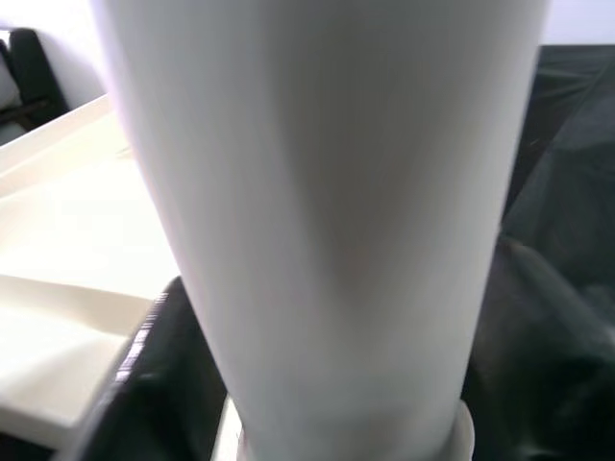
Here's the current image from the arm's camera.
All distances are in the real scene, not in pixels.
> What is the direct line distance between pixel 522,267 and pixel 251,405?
5.1 cm.
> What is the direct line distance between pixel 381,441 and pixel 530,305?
3.1 cm.
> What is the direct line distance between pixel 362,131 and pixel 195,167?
2.2 cm.
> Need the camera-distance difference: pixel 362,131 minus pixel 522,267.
-2.2 cm.
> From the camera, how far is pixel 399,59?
4.2 cm.
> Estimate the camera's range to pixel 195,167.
5.1 cm.
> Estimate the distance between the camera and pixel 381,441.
5.8 cm.
